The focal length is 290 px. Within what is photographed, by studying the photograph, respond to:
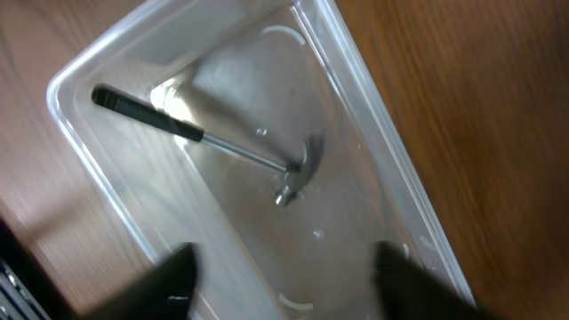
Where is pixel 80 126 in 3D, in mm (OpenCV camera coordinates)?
(-207, -33, 294)

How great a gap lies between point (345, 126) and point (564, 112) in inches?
7.18

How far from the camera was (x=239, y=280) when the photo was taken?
32.0 cm

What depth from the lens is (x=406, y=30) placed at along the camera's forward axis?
240 mm

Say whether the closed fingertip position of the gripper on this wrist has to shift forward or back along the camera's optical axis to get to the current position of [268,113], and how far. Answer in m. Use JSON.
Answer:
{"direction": "forward", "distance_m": 0.176}

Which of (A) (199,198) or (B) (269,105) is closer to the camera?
(B) (269,105)

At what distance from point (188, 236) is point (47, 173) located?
0.169 meters

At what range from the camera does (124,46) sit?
0.269 metres

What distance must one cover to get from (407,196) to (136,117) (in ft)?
0.820

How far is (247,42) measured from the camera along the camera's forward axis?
256mm

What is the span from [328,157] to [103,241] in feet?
0.885

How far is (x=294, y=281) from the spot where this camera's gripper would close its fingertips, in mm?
240

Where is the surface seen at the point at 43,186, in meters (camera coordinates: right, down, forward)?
(-0.264, 0.030, 0.316)

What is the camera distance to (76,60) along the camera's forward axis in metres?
0.277

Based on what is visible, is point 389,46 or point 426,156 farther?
point 426,156

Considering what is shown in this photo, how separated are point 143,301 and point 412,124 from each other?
10.04 inches

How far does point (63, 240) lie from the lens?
33.1 cm

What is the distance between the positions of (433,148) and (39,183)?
41.1cm

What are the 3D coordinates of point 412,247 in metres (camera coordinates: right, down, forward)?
(0.132, 0.090, 0.289)

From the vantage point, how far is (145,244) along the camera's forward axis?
0.321m

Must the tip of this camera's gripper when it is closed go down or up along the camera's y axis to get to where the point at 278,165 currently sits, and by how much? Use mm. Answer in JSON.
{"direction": "up", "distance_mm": 28}

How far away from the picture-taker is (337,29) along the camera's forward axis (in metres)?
0.246

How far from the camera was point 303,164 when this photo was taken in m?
0.280

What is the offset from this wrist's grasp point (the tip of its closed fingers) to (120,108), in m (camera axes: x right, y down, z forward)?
(-0.121, -0.072, 0.121)
